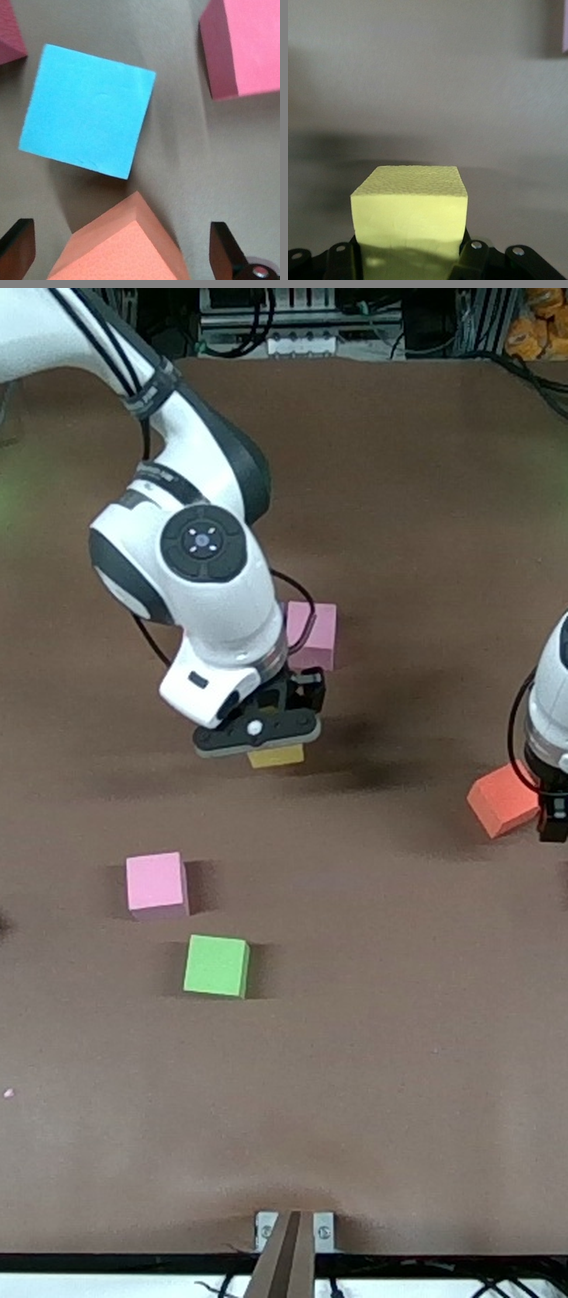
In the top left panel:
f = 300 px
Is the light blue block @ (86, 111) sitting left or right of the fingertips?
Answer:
Left.
